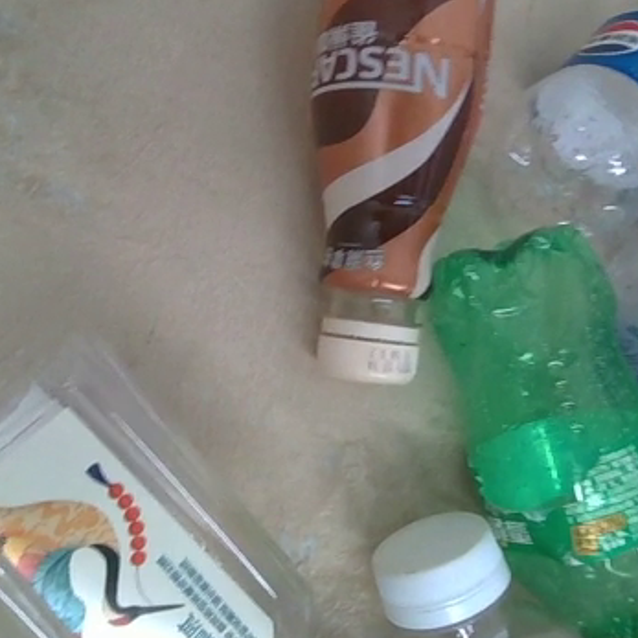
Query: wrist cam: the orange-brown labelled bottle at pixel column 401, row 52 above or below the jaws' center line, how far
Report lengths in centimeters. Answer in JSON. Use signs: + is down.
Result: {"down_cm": -3.0}
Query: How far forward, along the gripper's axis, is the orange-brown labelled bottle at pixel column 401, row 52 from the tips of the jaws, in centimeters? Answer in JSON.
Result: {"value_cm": 14.8}
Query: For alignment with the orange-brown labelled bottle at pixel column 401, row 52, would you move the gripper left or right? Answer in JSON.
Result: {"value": "right"}
